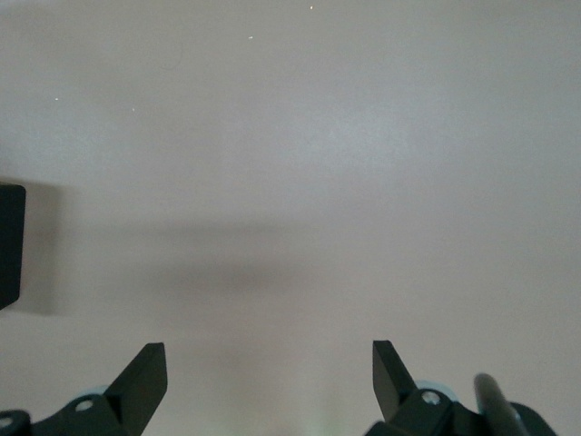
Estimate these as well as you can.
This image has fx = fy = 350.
[request] The point at 231,377 is how far from the camera?
Options: 0.351 metres | 2.573 metres | 1.324 metres | 0.682 metres
[reply] 0.682 metres
[request] How far is it from the point at 223,311 over to the point at 328,294?
Options: 0.371 metres | 1.283 metres | 0.199 metres | 0.690 metres
[reply] 0.199 metres
[request] The point at 556,213 — depth?
Options: 0.286 metres | 0.627 metres | 0.059 metres | 0.130 metres
[reply] 0.627 metres
[request] Give the depth of the point at 328,294 relative to the camera.
Options: 0.327 metres | 0.656 metres | 1.314 metres | 2.633 metres
[reply] 0.656 metres
[request] From where this photo was taken, how far away is the point at 362,88?
Options: 0.197 metres | 0.345 metres | 0.605 metres
[reply] 0.605 metres
[request] What's the distance to the point at 289,252 from the camera position?
Options: 2.412 metres | 0.646 metres | 4.661 metres | 1.248 metres
[reply] 0.646 metres
